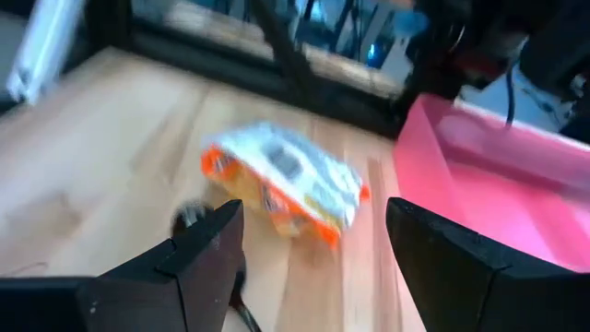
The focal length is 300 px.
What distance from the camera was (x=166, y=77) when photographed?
0.319m

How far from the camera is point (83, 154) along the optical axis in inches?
8.77

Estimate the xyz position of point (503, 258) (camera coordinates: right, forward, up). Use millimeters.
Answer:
(46, 66, -21)

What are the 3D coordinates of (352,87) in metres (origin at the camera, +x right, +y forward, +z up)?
(0.073, 0.376, 0.096)

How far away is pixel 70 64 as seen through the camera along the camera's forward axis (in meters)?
0.278

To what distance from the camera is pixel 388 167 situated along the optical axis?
1.054 ft

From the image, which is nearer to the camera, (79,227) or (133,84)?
(79,227)

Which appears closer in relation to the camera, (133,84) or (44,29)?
(44,29)

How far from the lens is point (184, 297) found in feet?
0.202

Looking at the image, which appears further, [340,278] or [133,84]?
[133,84]

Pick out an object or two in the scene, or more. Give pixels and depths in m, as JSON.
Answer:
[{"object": "packet", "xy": [280, 188], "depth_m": 0.180}]

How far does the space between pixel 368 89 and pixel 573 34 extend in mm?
260

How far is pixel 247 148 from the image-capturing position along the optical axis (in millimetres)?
191

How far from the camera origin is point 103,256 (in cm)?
17.7

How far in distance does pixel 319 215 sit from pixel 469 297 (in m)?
0.116

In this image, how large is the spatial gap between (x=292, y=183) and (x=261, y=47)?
10.43 inches

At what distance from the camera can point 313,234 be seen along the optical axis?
0.727 feet

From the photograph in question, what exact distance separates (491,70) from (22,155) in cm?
40.0
